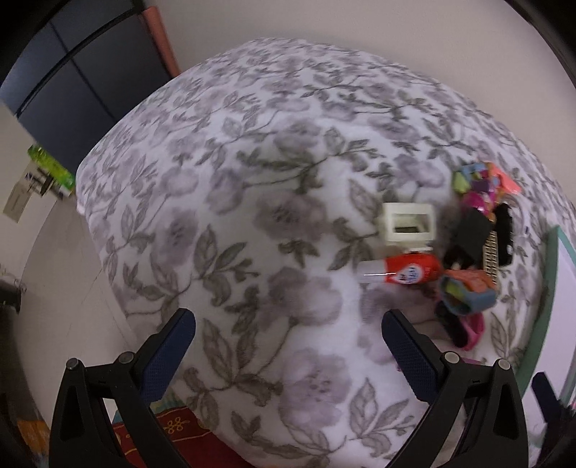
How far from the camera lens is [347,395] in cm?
14.6

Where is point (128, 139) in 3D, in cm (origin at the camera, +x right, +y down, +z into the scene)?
(-32.5, -22.1, 32.7)

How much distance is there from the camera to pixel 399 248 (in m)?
0.186

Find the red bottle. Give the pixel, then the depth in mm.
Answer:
(407, 272), 158 mm

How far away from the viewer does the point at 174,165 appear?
10.37 inches

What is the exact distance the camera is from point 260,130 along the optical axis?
263mm

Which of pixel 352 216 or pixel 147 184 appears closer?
pixel 352 216

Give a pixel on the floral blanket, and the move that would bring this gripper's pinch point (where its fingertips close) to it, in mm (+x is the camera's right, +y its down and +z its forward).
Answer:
[252, 216], offset (-34, -65, 85)

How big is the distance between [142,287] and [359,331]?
22.1 centimetres

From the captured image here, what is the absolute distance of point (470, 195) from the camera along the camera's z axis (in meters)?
0.164

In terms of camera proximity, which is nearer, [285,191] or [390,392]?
[390,392]

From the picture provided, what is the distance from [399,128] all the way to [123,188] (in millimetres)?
416

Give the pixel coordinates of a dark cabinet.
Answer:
(72,90)

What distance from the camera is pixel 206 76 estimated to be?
1.243 ft

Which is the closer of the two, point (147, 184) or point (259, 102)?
point (147, 184)

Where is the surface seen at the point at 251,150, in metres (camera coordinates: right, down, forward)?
(-0.043, -0.118, 0.250)

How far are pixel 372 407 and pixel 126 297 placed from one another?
10.74 inches

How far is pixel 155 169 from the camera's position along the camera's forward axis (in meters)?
0.269

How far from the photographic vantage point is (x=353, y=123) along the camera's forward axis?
0.252 metres

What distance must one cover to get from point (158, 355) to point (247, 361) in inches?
4.47
